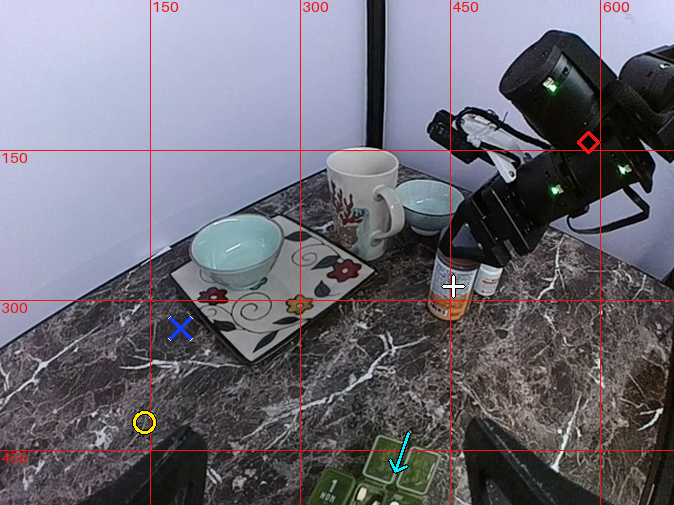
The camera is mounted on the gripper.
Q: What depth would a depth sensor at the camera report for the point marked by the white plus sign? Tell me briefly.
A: 37.8 centimeters.
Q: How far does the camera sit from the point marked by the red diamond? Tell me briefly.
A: Its depth is about 20.5 centimeters.
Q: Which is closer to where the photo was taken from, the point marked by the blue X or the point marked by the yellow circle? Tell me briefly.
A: The point marked by the yellow circle is closer to the camera.
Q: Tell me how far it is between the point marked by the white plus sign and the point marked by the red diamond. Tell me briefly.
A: Just about 21.4 centimeters.
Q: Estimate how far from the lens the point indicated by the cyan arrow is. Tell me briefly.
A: 25.6 centimeters, roughly.
